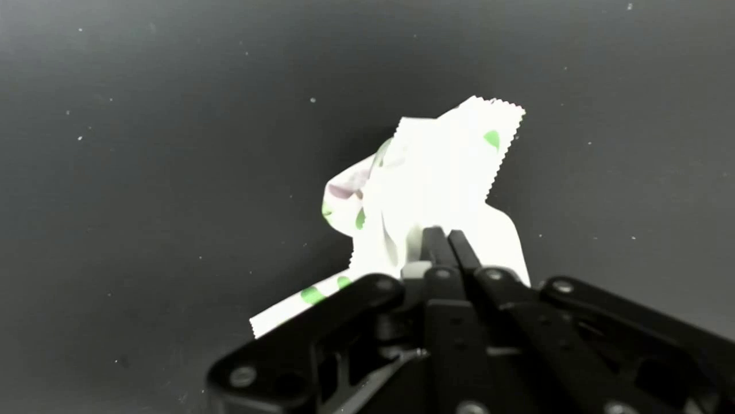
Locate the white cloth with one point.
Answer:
(437, 166)

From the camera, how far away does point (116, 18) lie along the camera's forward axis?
0.191 m

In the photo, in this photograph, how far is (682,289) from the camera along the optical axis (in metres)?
0.244

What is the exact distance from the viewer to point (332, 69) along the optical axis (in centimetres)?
19.8

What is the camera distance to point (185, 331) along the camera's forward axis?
0.265 meters

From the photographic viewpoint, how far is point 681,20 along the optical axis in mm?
186

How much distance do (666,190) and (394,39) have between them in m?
0.160

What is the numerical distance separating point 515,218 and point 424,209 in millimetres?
80

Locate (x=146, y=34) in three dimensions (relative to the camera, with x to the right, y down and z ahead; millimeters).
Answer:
(-102, -80, 194)

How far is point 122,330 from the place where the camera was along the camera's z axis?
266 mm

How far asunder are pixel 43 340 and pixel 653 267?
37.5 centimetres

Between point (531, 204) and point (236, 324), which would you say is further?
point (236, 324)

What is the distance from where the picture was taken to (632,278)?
0.793 ft

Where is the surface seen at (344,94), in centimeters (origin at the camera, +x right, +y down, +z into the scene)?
(-1.2, -5.5, 20.2)

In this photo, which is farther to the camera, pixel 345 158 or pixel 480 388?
pixel 345 158

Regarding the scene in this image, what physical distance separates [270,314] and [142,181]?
4.07 inches

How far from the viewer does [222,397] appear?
7.9cm

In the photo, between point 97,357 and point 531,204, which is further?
point 97,357
